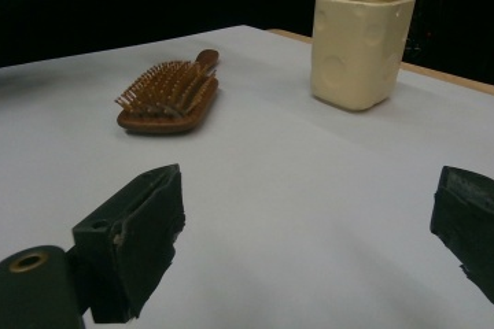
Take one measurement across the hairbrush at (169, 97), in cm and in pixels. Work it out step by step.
Physical span ≈ 11.1 cm
Edges: (120, 113), (217, 83)
Apparent span = sqrt((217 - 120)^2 + (113 - 83)^2) = 102 px
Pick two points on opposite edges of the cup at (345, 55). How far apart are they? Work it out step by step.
Physical span ≈ 9.4 cm
Edges: (312, 55), (401, 55)
Apparent span = 401 - 312 = 89 px
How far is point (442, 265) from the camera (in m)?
0.175
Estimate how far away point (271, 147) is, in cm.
27.5
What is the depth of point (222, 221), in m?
0.203
